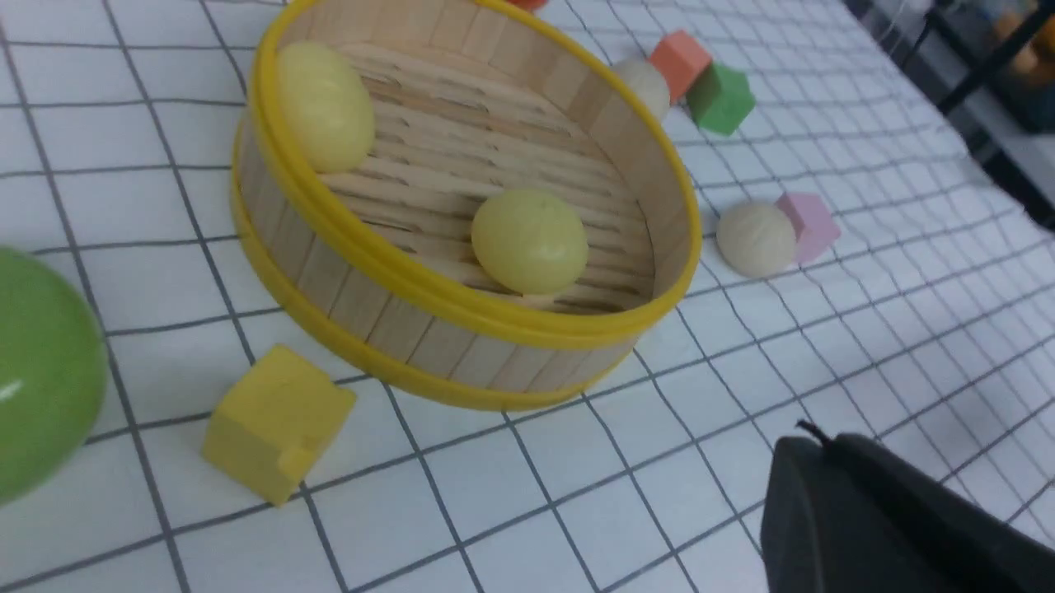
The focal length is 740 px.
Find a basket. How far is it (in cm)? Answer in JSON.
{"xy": [371, 305], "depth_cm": 28.6}
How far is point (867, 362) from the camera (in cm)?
49.4
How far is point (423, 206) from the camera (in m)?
0.35
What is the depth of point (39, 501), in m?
0.23
